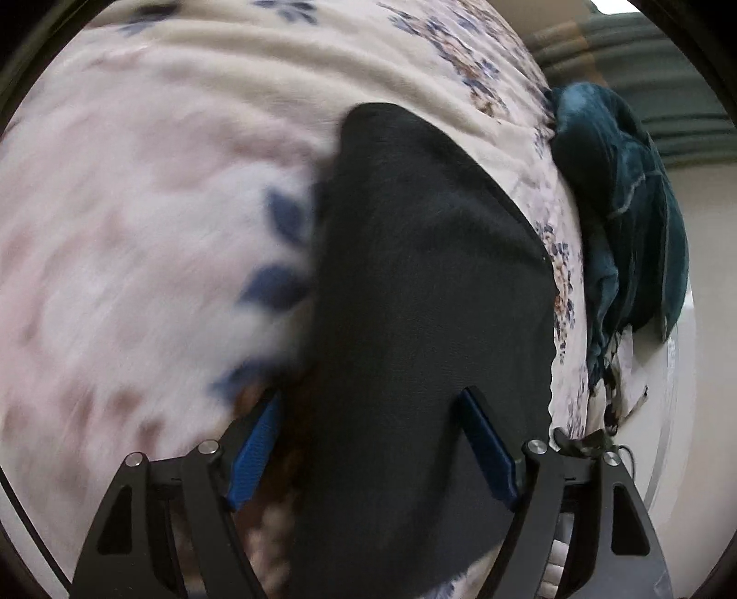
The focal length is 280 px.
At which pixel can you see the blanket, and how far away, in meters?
[137, 207], 0.063 meters

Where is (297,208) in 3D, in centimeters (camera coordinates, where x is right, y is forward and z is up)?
(-2.9, 10.5, 4.0)

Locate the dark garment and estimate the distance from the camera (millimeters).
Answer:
[414,322], 111 millimeters

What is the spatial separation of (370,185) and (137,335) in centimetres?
10.2

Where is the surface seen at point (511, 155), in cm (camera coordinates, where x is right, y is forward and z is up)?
(16.8, 27.3, 18.4)

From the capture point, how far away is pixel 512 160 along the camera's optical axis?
0.271 meters

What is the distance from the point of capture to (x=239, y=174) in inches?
3.50

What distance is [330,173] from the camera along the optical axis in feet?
0.379

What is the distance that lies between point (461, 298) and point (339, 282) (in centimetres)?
6.5

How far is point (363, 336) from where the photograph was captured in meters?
0.099

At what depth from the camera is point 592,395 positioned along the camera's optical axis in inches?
21.19

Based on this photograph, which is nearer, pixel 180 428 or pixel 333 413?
pixel 180 428

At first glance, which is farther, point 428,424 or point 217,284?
point 428,424

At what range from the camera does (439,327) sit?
0.121 metres

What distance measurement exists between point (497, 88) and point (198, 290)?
1.500 feet

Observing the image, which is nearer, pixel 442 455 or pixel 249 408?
pixel 249 408

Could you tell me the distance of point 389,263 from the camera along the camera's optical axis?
0.354 feet

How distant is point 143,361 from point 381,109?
0.499ft

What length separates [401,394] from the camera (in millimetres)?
100
